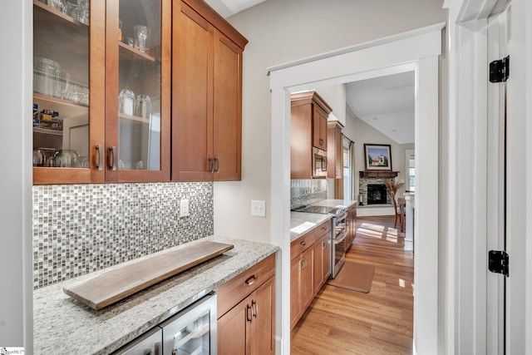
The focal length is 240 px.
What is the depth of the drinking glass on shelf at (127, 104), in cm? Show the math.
Edges: (127, 89), (125, 114)
Actual span ≈ 12.6 cm
Apparent span = sqrt((127 - 125)^2 + (114 - 89)^2) = 25 px
Distance = focal length * actual span / apparent span = 240 * 12.6 / 25 = 121.0 cm
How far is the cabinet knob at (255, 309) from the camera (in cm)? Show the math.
Edges: (254, 300), (255, 318)
Actual span ≈ 11.2 cm
Apparent span = sqrt((255 - 254)^2 + (318 - 300)^2) = 18 px
Distance = focal length * actual span / apparent span = 240 * 11.2 / 18 = 149.3 cm
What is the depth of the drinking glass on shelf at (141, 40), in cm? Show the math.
Edges: (141, 25), (141, 52)
Actual span ≈ 14.3 cm
Apparent span = 52 - 25 = 27 px
Distance = focal length * actual span / apparent span = 240 * 14.3 / 27 = 127.1 cm
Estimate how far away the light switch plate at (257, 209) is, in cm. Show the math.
Edges: (258, 200), (258, 216)
Actual span ≈ 12.9 cm
Apparent span = 216 - 200 = 16 px
Distance = focal length * actual span / apparent span = 240 * 12.9 / 16 = 193.5 cm
